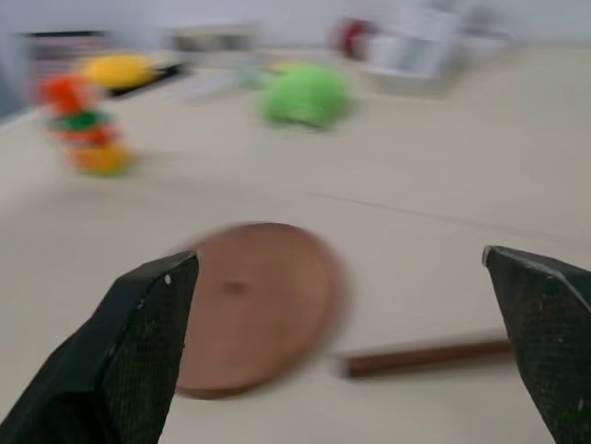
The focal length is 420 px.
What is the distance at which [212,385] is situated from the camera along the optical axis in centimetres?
21.9

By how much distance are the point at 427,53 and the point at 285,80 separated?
174 millimetres

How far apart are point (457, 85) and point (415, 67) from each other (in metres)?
0.06

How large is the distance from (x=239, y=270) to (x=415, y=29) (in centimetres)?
40.6

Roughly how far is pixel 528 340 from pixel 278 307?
0.600ft

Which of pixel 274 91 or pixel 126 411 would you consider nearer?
pixel 126 411

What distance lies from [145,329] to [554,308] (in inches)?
2.84

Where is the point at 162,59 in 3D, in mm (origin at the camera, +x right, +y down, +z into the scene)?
(-265, -324, 829)

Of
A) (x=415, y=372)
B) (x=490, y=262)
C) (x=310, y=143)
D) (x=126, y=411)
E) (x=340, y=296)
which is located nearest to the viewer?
(x=126, y=411)

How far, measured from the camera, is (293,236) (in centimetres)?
30.4

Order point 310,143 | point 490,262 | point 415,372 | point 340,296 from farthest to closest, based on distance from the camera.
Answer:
point 310,143
point 340,296
point 415,372
point 490,262

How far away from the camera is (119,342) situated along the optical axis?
0.06m

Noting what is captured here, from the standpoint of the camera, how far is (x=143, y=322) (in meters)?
0.07

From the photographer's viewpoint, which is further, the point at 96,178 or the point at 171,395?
the point at 96,178

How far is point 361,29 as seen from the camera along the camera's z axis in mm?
631

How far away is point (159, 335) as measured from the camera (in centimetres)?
7.5

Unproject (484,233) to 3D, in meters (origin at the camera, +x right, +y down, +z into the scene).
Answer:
(0.134, 0.008, 0.291)

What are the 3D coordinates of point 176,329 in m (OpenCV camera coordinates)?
(-0.024, 0.022, 0.084)

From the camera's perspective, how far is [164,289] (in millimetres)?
79

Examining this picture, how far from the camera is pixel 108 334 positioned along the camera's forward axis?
63 mm

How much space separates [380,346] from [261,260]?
102mm

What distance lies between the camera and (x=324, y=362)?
23.1 centimetres

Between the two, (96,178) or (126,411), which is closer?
(126,411)
